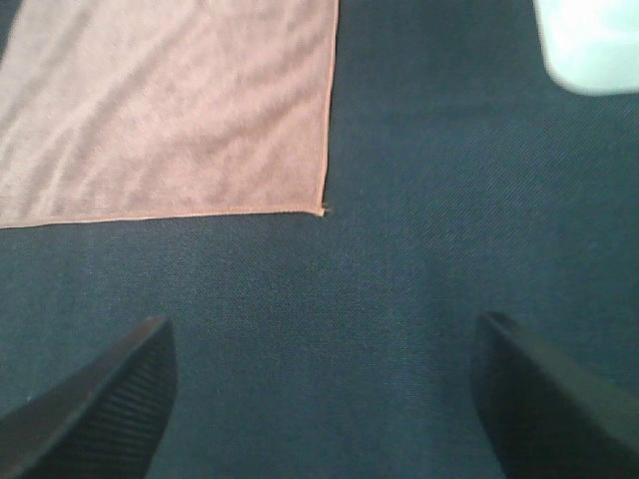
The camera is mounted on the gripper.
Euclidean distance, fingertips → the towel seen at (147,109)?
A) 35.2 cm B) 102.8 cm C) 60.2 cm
A

